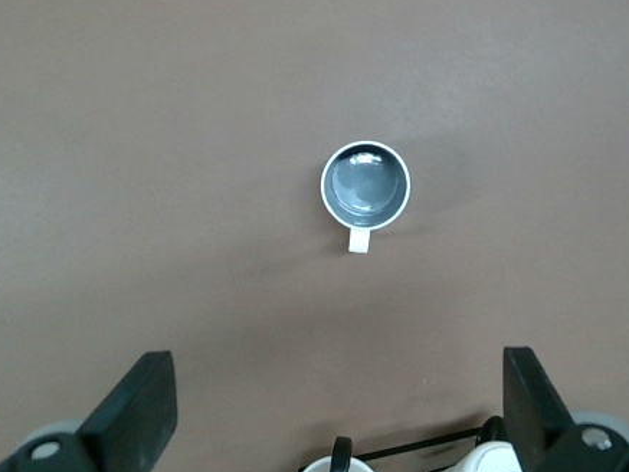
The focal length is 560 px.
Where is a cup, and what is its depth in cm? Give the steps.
Pixel: (364, 176)
Edges: (328, 162), (394, 220)
Size in pixels = √((394 - 328)² + (220 - 162)²) = 88 px
Real size ≈ 8.8 cm
Distance from the camera = focal length × real size / size in pixels = 560 × 8.8 / 88 = 56.0 cm
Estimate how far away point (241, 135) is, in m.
0.611
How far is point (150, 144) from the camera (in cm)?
61.0
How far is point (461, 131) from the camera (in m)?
0.614
